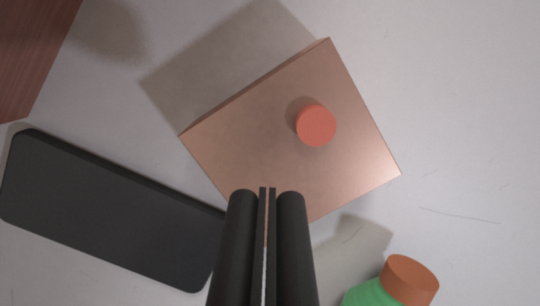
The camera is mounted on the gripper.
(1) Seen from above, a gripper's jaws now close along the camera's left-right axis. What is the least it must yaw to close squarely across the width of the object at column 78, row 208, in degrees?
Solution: 64
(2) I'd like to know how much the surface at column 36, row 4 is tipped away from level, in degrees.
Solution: 90
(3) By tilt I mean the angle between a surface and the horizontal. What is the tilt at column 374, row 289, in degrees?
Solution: 86
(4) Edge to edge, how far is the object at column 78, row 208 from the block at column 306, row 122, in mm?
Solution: 18
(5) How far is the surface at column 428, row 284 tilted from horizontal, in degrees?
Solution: 90
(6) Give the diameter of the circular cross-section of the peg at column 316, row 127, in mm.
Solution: 18
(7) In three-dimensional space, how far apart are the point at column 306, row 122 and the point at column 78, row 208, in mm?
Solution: 154
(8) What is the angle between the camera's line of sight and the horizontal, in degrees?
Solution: 71
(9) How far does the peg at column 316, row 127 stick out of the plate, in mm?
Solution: 6
